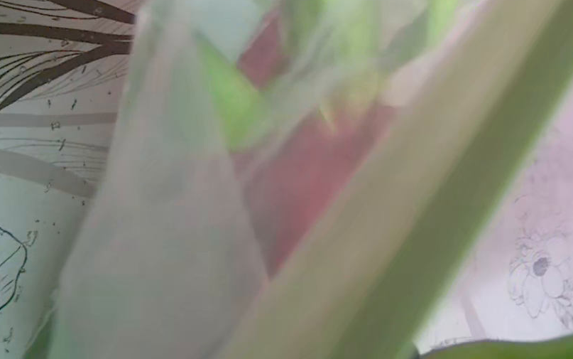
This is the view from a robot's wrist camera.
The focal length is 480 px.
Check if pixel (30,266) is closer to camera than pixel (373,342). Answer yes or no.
no
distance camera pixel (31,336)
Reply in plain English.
Measured from the camera, pixel (31,336) is 26.7cm away.
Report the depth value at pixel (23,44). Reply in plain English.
The depth at pixel (23,44) is 26.7cm.
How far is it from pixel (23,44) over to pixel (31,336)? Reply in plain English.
The real-world distance between pixel (23,44) and pixel (31,336) is approximately 13.1cm.
